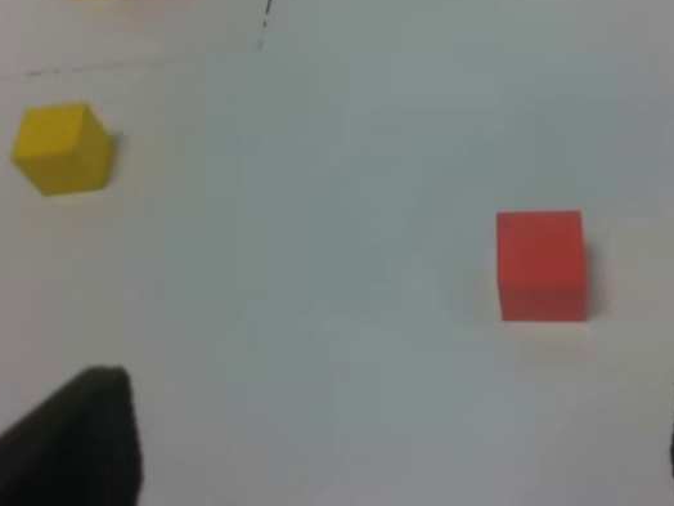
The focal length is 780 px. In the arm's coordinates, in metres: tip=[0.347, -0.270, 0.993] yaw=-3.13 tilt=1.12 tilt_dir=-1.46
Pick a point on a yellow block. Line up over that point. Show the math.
Yellow block: pixel (63, 149)
Where the gripper would land: below the image
Error right in the image ≈ -0.212 m
Error up in the image ≈ 0.270 m
Image right, in the arm's axes = (cos(yaw), sin(yaw)) = (cos(-3.13), sin(-3.13)) = (-1.000, -0.012)
Image up, in the arm's axes = (-sin(yaw), cos(yaw)) = (0.012, -1.000)
Move = error right · image right + error up · image up = -0.212 · (-1.000, -0.012) + 0.270 · (0.012, -1.000) = (0.215, -0.267) m
Target = tip + move = (0.347, -0.270) + (0.215, -0.267) = (0.562, -0.537) m
Length of the move = √(0.215² + (-0.267)²) = 0.343 m
Already lined up (within 0.02 m)? 0.343 ≥ 0.02, so no
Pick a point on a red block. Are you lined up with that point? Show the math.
Red block: pixel (540, 264)
Where the gripper would land: below the image
Error right in the image ≈ 0.045 m
Error up in the image ≈ 0.157 m
Image right, in the arm's axes = (cos(yaw), sin(yaw)) = (cos(-3.13), sin(-3.13)) = (-1.000, -0.012)
Image up, in the arm's axes = (-sin(yaw), cos(yaw)) = (0.012, -1.000)
Move = error right · image right + error up · image up = 0.045 · (-1.000, -0.012) + 0.157 · (0.012, -1.000) = (-0.043, -0.158) m
Target = tip + move = (0.347, -0.270) + (-0.043, -0.158) = (0.304, -0.428) m
Length of the move = √((-0.043)² + (-0.158)²) = 0.164 m
Lined up (within 0.02 m)? 0.164 ≥ 0.02, so no
